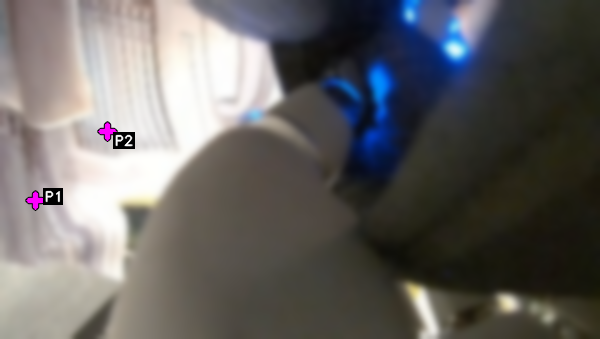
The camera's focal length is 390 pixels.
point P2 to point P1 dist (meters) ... 0.25
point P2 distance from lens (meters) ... 0.53
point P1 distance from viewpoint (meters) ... 0.66
